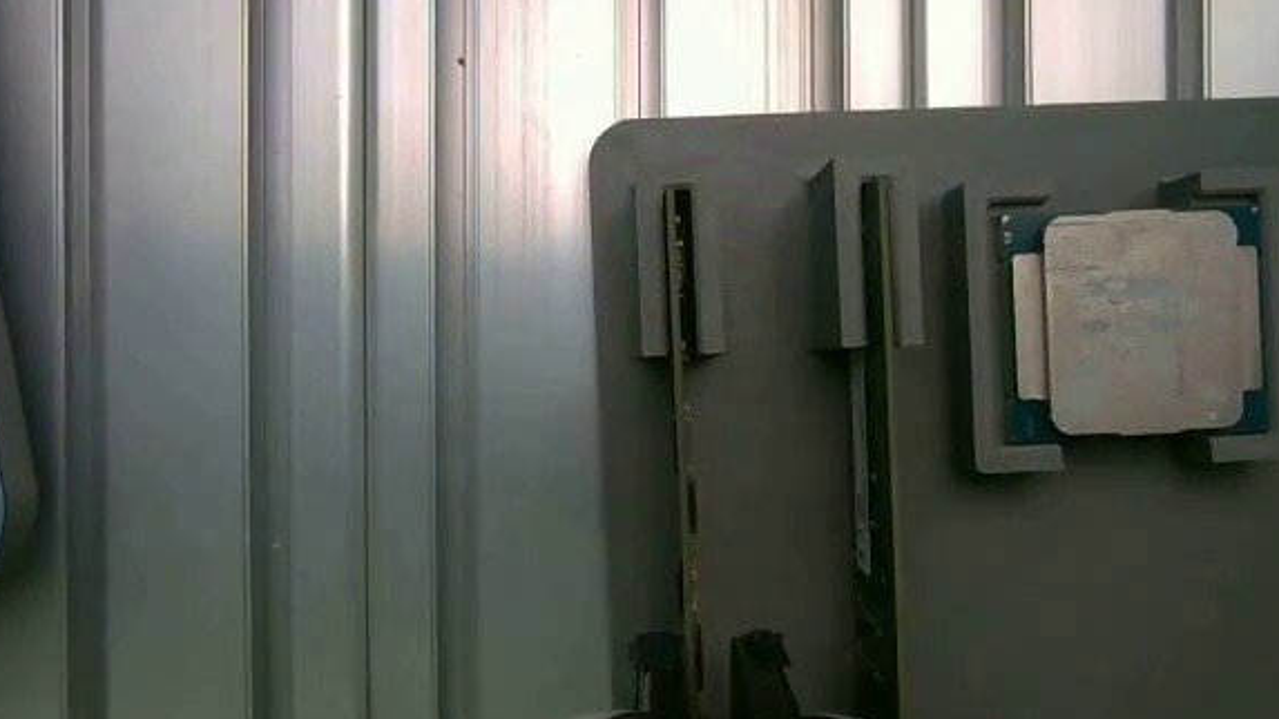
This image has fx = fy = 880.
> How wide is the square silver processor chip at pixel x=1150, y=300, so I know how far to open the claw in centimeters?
4.1
